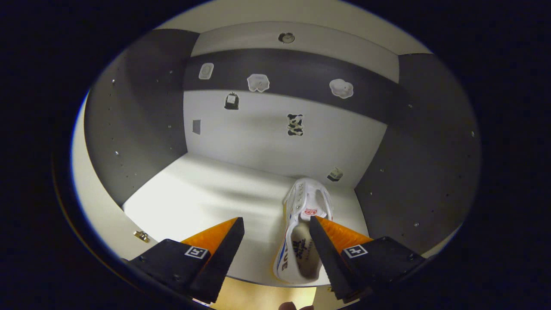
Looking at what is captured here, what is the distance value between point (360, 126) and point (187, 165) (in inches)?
16.80

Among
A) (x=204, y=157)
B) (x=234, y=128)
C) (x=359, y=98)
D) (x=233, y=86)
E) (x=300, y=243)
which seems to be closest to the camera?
(x=300, y=243)

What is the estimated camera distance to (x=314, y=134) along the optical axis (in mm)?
273

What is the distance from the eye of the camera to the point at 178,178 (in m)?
0.261

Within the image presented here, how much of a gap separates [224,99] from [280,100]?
0.125 meters

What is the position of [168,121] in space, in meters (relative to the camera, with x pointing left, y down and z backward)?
(0.262, -0.101, -0.250)

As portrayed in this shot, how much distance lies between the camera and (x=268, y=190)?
286mm

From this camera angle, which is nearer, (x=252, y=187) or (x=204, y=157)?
(x=252, y=187)

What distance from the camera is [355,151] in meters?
0.272

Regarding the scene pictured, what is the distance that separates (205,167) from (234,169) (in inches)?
3.09

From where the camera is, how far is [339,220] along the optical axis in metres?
0.228

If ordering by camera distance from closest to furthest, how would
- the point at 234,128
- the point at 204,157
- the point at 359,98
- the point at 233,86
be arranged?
the point at 359,98, the point at 233,86, the point at 234,128, the point at 204,157

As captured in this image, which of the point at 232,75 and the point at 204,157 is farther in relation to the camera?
the point at 204,157

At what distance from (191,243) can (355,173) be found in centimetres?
34.6

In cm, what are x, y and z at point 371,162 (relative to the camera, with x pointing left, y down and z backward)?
(-22.5, 1.2, -27.0)

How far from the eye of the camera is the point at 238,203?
0.786 ft

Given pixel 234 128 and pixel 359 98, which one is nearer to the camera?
pixel 359 98

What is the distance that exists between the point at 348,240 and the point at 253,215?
0.576 ft

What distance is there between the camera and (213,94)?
0.263m

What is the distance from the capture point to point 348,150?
0.901 feet

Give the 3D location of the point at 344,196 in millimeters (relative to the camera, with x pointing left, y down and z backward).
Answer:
(-164, 106, -294)

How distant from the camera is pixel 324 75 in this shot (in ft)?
0.681

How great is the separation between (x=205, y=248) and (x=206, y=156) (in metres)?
0.328
